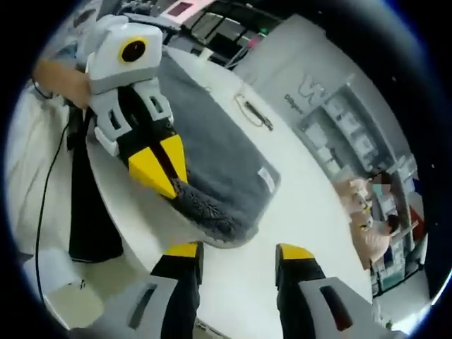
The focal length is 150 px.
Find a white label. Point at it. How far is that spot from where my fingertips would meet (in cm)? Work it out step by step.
Where the fingertips would meet: pixel (247, 237), depth ≈ 12.8 cm
White label: pixel (263, 172), depth ≈ 30.7 cm
Forward = object depth - fingertip depth = 30.7 - 12.8 = 17.9 cm
Right of the fingertips ≈ 4.7 cm
Down from the fingertips ≈ -6.3 cm
Distance = √(forward² + right² + down²) = √(17.9² + 4.7² + (-6.3)²) = 19.5 cm
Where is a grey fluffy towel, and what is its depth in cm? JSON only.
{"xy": [224, 198], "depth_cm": 20.4}
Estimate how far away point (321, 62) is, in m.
1.605
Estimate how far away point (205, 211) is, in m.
0.116
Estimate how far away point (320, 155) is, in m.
2.047
